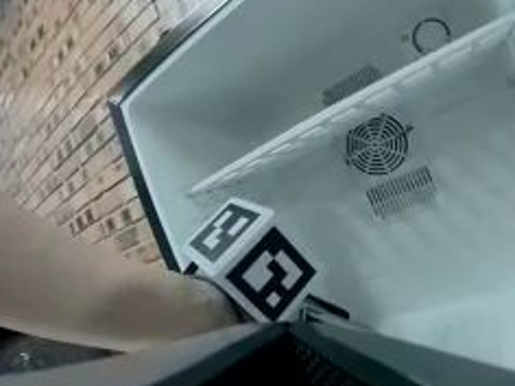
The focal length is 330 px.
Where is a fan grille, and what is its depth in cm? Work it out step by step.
Position in the image: (376, 147)
Opposite edges: (345, 146), (406, 146)
Size in the image = 406 - 345 = 61 px
Physical size: about 7.6 cm
Depth = focal length * physical size / size in the image = 330 * 7.6 / 61 = 41.1 cm
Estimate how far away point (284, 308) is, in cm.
23.0
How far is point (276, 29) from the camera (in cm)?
30.7
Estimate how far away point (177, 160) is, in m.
0.360
